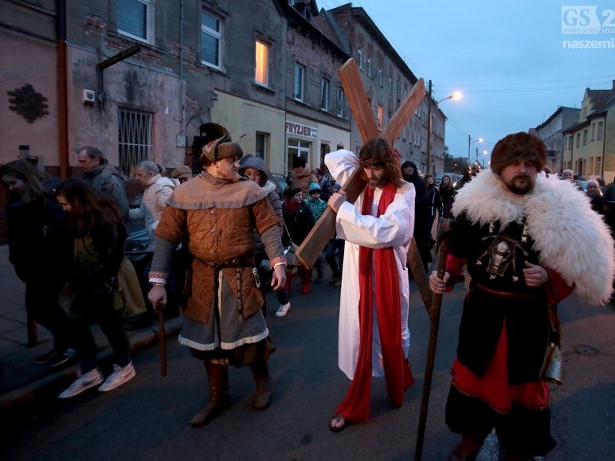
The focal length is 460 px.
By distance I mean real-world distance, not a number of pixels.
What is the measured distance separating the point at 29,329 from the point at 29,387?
2.95 ft

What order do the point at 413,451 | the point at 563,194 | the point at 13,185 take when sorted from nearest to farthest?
the point at 563,194
the point at 413,451
the point at 13,185

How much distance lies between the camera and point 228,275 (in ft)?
10.5

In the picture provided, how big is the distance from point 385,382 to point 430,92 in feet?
81.7

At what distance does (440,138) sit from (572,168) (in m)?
18.1

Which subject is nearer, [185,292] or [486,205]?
[486,205]

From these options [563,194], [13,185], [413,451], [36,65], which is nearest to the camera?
[563,194]

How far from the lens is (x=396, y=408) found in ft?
11.4

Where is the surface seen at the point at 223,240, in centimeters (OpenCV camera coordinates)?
(-57, 7, 315)

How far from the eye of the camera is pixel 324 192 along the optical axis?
11.4 meters

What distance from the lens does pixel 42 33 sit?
9390 mm

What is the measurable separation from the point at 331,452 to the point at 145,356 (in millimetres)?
2411

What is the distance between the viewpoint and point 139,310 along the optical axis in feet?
12.7

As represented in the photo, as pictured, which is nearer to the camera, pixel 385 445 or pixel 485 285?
pixel 485 285

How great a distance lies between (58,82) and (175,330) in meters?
7.19

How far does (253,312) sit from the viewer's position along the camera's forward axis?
326 centimetres

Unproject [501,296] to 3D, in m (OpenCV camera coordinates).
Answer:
(1.01, 0.34, 2.39)

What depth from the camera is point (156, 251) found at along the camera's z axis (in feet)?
10.6

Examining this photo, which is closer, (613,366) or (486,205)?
(486,205)

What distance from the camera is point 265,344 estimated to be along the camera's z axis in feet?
11.3

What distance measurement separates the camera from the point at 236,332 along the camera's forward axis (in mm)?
3225

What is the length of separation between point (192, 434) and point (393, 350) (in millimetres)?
1515

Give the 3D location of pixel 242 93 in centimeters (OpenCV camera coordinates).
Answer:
(-225, -477, 1622)
